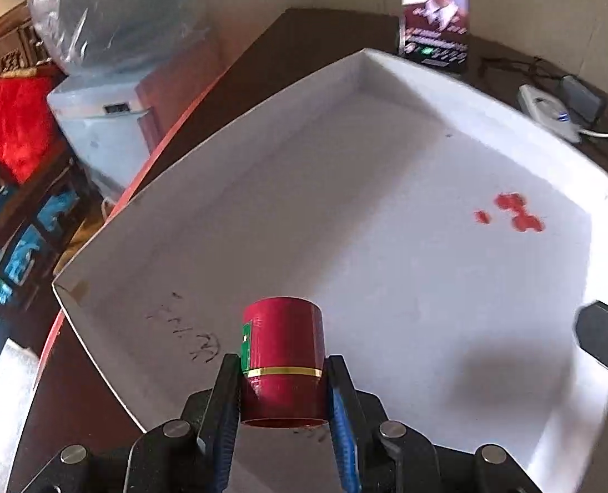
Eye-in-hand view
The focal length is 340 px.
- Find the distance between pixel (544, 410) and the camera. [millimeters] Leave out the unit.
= 134
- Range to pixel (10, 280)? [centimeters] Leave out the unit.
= 55.1
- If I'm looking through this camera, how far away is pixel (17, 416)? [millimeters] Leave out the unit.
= 736
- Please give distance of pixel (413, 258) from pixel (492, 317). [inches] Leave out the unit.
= 2.2
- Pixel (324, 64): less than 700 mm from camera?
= Yep.
